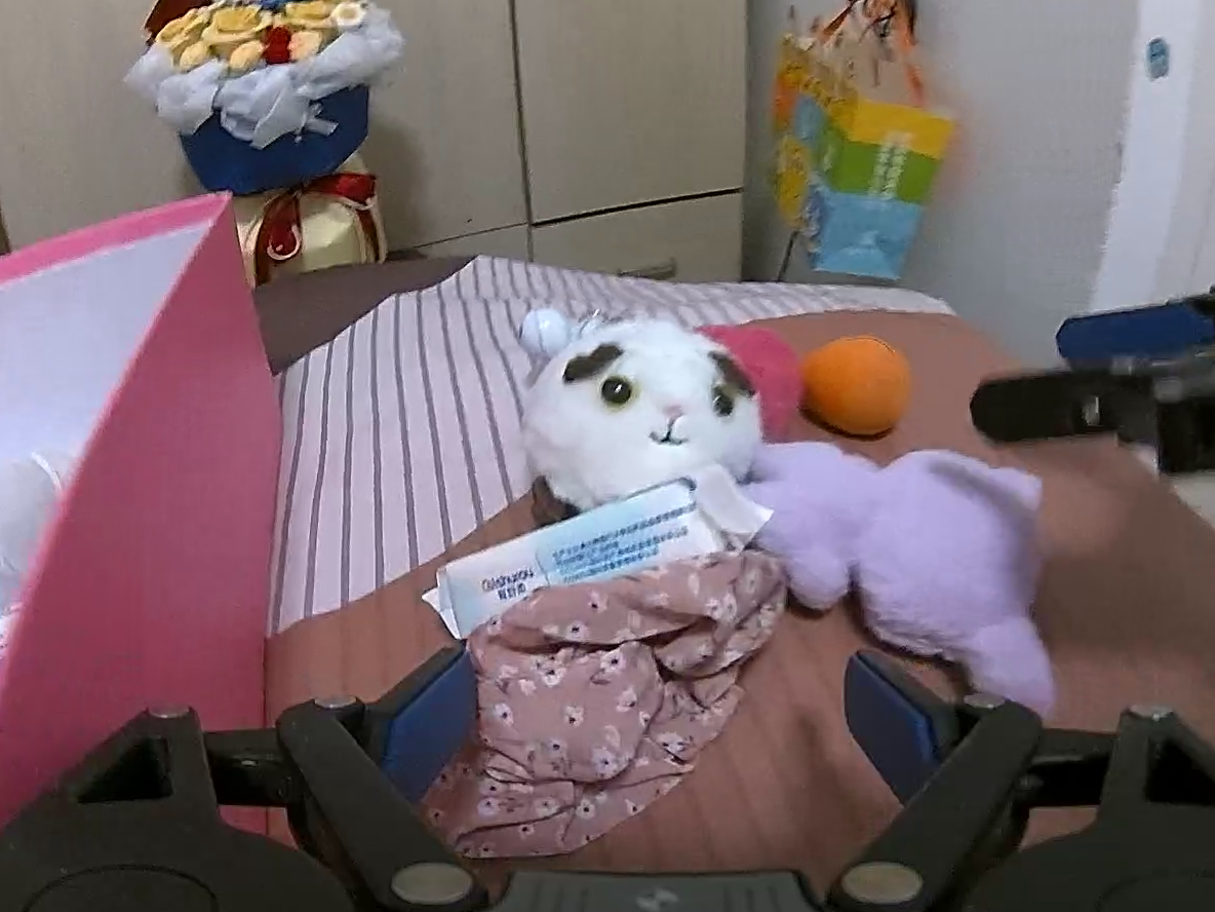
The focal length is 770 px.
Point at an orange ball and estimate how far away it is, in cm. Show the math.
Pixel: (854, 383)
Edges: (856, 336), (856, 437)
Span in the image = 437 − 336 = 101 px
True span ≈ 4.1 cm
Depth = focal length × true span ÷ span in the image = 770 × 4.1 ÷ 101 = 31.3 cm
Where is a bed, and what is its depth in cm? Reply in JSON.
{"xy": [781, 783], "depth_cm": 18.4}
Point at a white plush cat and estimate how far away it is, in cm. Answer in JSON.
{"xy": [643, 419], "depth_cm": 21.8}
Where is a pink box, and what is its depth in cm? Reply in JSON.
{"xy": [151, 506], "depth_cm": 14.1}
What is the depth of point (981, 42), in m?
0.602
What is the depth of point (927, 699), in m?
0.108
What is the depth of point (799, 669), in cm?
21.5
